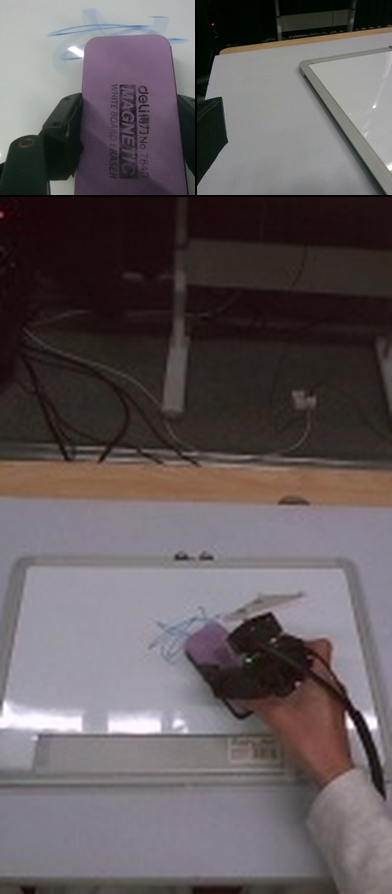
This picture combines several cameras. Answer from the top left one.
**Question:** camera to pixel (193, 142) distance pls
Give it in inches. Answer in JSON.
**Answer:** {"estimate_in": 2.9}

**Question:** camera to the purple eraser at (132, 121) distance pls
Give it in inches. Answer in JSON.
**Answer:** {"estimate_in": 3.3}

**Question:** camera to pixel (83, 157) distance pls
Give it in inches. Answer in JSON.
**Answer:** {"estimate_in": 3.3}

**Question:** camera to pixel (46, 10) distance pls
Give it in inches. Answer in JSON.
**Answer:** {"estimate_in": 6.5}

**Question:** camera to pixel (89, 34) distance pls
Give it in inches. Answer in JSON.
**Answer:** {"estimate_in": 5.9}

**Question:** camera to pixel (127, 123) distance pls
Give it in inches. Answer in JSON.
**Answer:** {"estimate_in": 3.3}

